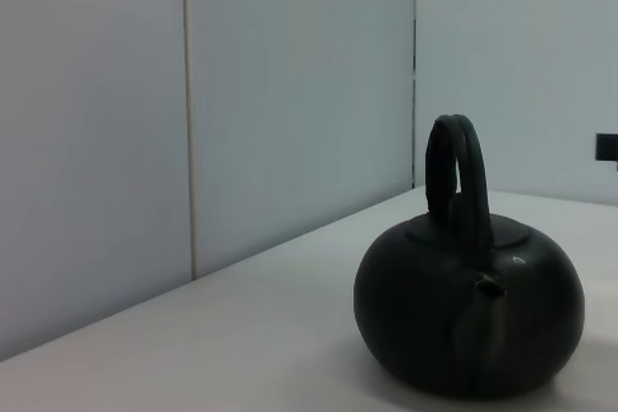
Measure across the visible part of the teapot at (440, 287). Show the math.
Physical size ≈ 11.8 cm
Opposite edges: (365, 342), (526, 225)
Apparent size = sqrt((526 - 365)^2 + (342 - 225)^2) = 199 px
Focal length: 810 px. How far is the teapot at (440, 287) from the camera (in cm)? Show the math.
Distance = focal length * physical size / apparent size = 810 * 11.8 / 199 = 48.0 cm
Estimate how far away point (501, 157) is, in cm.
95.5
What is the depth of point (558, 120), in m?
0.911
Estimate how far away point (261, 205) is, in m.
0.750
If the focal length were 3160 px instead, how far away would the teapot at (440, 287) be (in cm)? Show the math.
Distance = focal length * physical size / apparent size = 3160 * 11.8 / 199 = 187.4 cm
